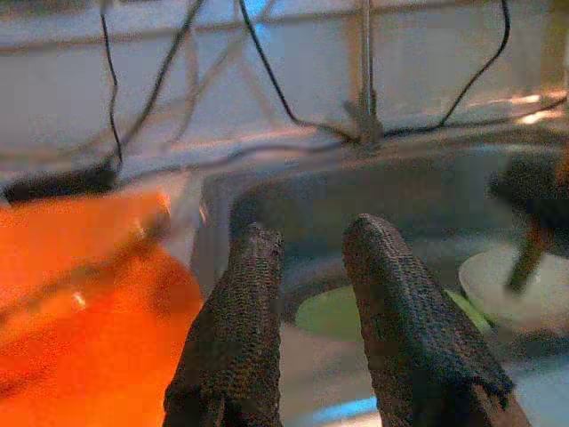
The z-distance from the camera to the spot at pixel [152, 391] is 0.17 m.
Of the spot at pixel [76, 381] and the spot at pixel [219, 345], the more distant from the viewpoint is the spot at pixel [76, 381].
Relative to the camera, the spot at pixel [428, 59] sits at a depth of 0.58 m.
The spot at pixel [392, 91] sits 0.60 m from the camera.
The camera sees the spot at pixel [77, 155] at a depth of 0.53 m.
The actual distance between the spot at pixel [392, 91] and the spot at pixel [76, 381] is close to 0.58 m.
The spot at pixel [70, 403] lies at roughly 0.17 m from the camera.
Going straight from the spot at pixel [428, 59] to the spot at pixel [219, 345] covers 0.64 m.
